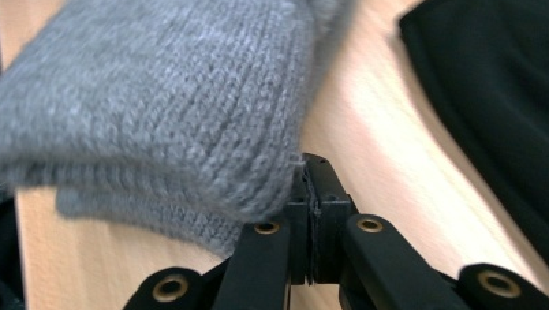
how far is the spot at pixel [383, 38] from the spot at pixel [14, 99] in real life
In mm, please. 143 millimeters
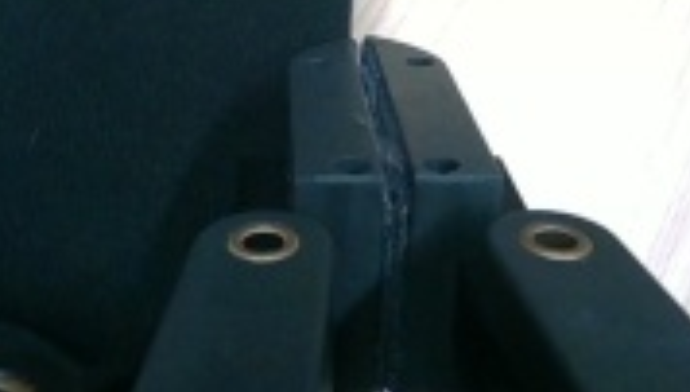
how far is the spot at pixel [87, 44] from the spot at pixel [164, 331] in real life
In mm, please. 55 millimeters
